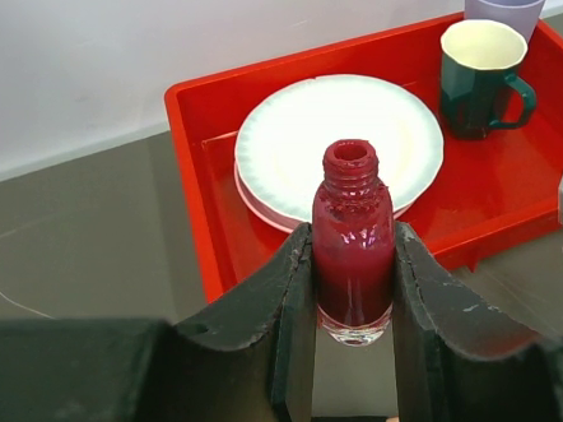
Measured side to side, is the polish bottle seen at 352,214 larger than 0.9 centimetres? Answer yes or no. -> yes
i need the depth for the polish bottle seen at 352,214
Measure in centimeters. -> 11.2 centimetres
